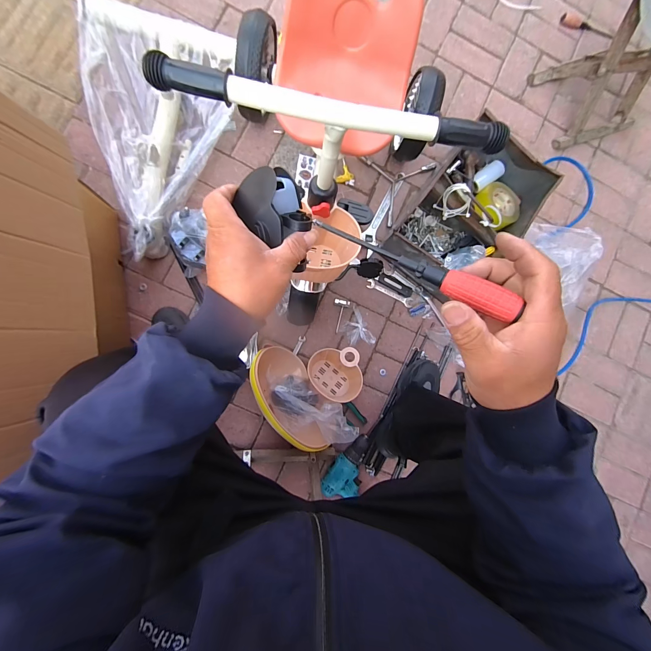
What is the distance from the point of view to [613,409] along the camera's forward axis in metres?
0.96

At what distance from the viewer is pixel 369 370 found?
875 mm

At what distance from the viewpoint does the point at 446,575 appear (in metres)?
0.25

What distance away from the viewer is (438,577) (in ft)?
0.82

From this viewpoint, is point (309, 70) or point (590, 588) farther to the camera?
point (309, 70)

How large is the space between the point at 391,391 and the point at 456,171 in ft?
2.14

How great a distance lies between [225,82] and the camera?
0.973 feet

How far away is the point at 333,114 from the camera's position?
319 millimetres

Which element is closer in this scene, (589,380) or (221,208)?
(221,208)

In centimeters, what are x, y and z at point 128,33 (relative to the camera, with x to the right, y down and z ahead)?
(-42.4, -62.6, 65.4)

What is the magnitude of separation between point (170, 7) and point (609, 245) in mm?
1419

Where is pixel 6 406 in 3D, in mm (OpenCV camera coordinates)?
(-405, 103, 387)

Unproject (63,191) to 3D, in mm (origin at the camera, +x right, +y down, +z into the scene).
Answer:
(-416, -213, 483)

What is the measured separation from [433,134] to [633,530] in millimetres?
1356

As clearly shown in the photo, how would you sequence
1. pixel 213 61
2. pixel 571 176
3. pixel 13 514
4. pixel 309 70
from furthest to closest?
pixel 571 176, pixel 213 61, pixel 309 70, pixel 13 514

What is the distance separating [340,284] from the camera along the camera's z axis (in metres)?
0.87

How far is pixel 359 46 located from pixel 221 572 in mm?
719

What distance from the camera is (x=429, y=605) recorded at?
23.6 cm

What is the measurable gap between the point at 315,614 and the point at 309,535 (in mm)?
54

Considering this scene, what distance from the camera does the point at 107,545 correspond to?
222 millimetres

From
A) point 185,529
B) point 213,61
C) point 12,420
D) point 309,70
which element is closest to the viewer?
point 185,529

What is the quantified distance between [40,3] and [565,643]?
4.744 ft

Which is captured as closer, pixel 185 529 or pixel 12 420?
pixel 185 529
